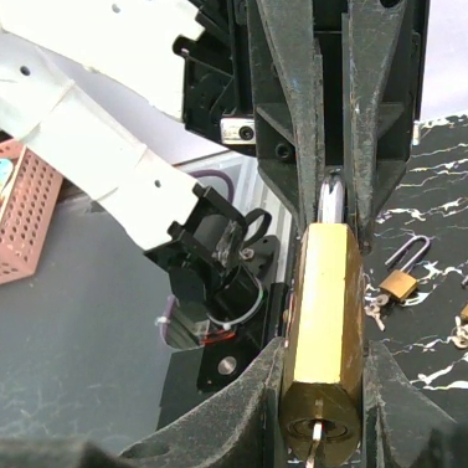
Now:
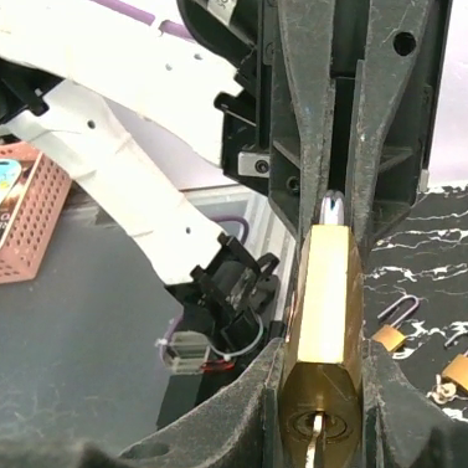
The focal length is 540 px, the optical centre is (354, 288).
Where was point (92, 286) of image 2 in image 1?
[90, 273]
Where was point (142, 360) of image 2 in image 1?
[143, 341]
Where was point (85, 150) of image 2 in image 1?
[23, 102]
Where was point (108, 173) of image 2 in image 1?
[54, 126]
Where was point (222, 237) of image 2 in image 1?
[198, 189]
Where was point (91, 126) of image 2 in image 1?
[25, 72]
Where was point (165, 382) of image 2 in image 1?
[167, 361]
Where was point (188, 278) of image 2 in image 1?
[166, 238]
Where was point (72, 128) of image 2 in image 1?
[3, 76]
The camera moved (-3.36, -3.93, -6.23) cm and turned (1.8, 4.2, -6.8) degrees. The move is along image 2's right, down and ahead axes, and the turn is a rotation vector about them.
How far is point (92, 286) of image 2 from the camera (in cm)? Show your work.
In image 1: (90, 273)
Lens distortion: small
With the camera's turn undone = (90, 273) rotated by (-1.8, -4.2, 6.8) degrees = (42, 255)
Shift in x = 42 - 92 = -50 px
Pixels from centre = 42 - 354 = -312 px
Depth = (focal length · move right - pixels from centre · move ahead) / shift = (540 · (-3.36) - (-312) · (-6.23)) / (-50) = (-1814.4 - 1943.76) / (-50) = -3758.16 / (-50) = 75.2 cm
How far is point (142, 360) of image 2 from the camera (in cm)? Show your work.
In image 1: (143, 341)
Lens distortion: small
With the camera's turn undone = (143, 341) rotated by (-1.8, -4.2, 6.8) degrees = (89, 331)
Shift in x = 89 - 142 = -53 px
Pixels from centre = 89 - 354 = -265 px
Depth = (focal length · move right - pixels from centre · move ahead) / shift = (540 · (-3.36) - (-265) · (-6.23)) / (-53) = (-1814.4 - 1650.95) / (-53) = -3465.35 / (-53) = 65.4 cm
